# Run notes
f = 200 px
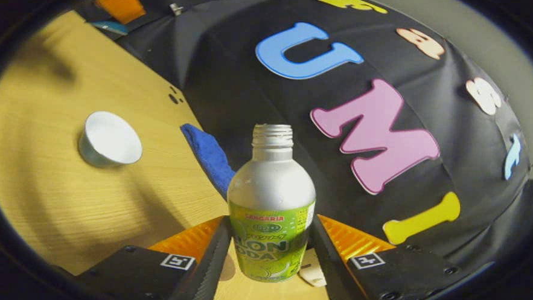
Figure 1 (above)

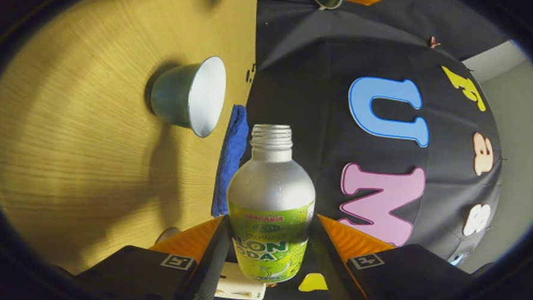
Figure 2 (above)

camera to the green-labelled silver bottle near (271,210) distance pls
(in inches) about 4.4 in
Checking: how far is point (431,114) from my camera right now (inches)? about 20.5 in
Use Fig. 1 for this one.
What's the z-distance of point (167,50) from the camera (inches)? about 23.4 in
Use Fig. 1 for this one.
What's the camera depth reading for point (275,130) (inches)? about 4.8 in
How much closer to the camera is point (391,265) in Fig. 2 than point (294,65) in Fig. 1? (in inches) 22.6 in
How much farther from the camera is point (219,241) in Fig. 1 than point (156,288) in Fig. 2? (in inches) 2.3 in
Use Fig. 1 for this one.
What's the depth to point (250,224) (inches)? about 4.5 in
